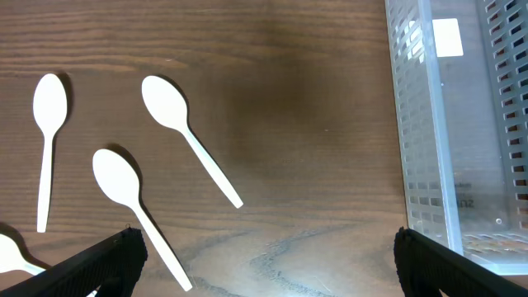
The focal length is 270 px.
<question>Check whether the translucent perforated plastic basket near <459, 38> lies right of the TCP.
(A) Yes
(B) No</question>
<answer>A</answer>
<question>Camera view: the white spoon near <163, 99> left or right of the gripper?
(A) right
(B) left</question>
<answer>B</answer>
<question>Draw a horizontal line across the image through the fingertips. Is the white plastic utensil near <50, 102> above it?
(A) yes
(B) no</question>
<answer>A</answer>
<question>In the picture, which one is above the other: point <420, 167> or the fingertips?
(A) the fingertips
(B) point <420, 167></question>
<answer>B</answer>
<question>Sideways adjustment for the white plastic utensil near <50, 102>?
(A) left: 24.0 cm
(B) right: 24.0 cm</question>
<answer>A</answer>
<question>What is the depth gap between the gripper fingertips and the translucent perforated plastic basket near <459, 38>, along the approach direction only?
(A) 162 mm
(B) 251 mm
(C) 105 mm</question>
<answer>B</answer>
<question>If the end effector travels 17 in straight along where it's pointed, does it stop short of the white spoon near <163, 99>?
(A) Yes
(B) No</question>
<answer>B</answer>
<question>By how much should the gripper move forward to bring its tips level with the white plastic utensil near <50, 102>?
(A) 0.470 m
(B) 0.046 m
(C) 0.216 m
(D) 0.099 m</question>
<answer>C</answer>
